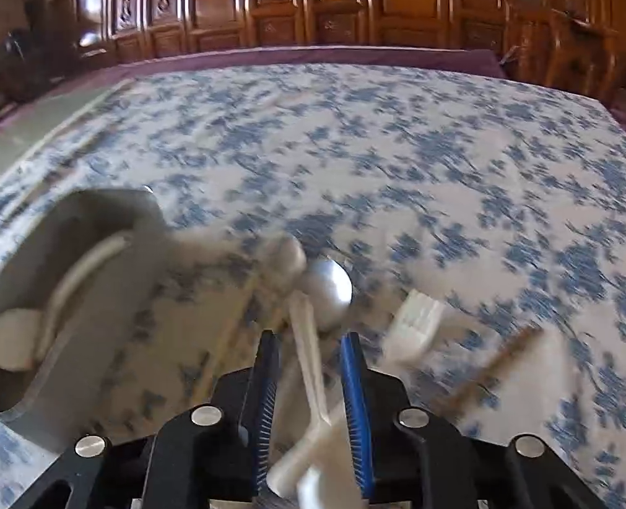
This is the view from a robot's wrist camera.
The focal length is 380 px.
The distance between the lens and the point at 547,425 is 176 mm.
The distance separating the point at 483,169 and the point at 244,194 is roughly 244 mm.
Taking the point at 51,244 as the reference, the point at 395,52 is farther away by 742 mm.
Of the point at 483,169 and the point at 233,463, the camera is farther from the point at 483,169.
Going straight from the point at 300,251 to the point at 233,463 covers 224 mm.
A straight line from the point at 395,52 to the point at 51,244 would be 1076 mm long.
Between the point at 244,194 and the point at 300,251, the greater distance from the camera belongs to the point at 244,194.
